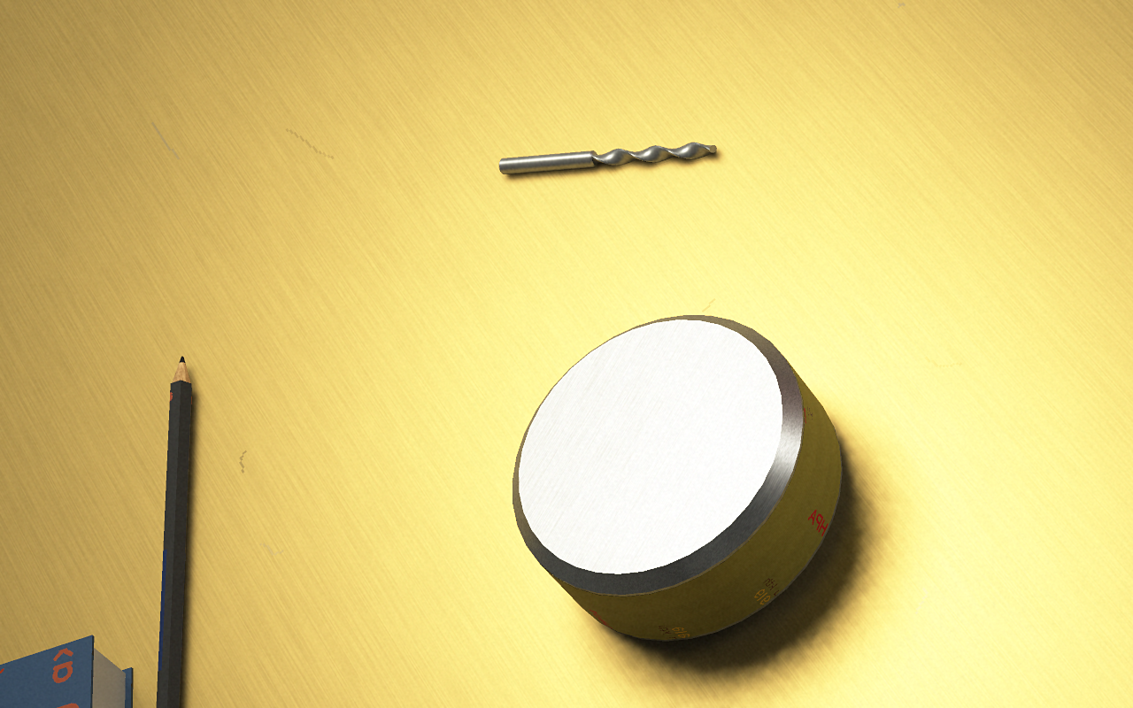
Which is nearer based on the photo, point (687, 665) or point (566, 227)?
point (687, 665)

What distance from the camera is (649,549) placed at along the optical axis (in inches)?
34.84

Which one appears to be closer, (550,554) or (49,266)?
(550,554)

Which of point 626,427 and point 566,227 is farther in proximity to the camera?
point 566,227

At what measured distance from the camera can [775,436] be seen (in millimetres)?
885

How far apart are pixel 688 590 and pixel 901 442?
0.074 meters

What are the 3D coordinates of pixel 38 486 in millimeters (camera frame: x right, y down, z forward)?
(-162, 41, 1048)

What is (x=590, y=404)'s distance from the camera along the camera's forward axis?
0.919 metres

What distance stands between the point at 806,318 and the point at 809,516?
76 mm

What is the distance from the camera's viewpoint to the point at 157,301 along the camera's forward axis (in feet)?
3.500

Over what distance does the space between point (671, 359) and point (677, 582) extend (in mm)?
67

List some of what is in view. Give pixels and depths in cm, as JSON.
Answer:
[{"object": "can", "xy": [677, 478], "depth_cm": 89.3}]

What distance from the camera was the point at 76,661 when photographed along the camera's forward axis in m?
0.973

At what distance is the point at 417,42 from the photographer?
1.075 m

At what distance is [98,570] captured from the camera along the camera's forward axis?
101.8 centimetres

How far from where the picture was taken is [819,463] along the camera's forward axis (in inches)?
35.24

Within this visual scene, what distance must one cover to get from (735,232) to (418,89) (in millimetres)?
138

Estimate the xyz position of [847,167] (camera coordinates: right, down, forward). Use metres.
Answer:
(0.080, -0.053, 0.969)
